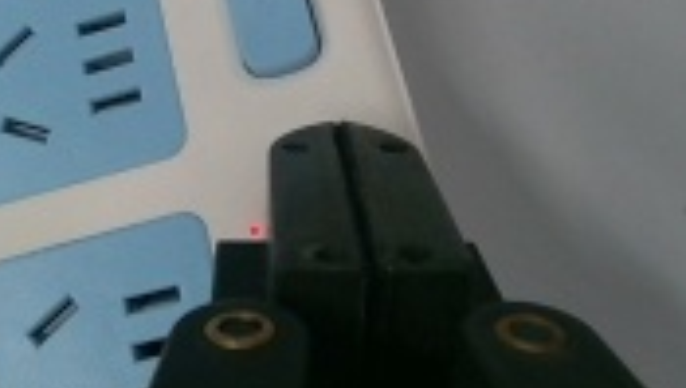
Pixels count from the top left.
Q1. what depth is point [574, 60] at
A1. 0.145 m

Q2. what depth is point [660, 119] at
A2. 0.142 m

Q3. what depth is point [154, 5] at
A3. 0.122 m

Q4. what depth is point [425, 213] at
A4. 0.081 m

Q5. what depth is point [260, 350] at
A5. 0.068 m

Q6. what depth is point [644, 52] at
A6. 0.144 m

